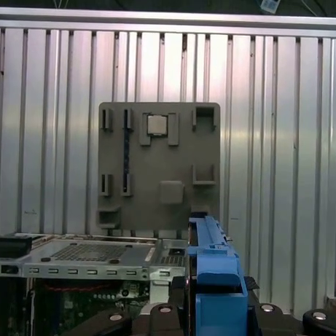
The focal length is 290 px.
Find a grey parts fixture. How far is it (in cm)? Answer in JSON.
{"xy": [159, 164], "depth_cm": 49.1}
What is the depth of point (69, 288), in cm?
33.3
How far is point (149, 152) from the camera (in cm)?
49.1
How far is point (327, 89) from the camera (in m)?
0.505
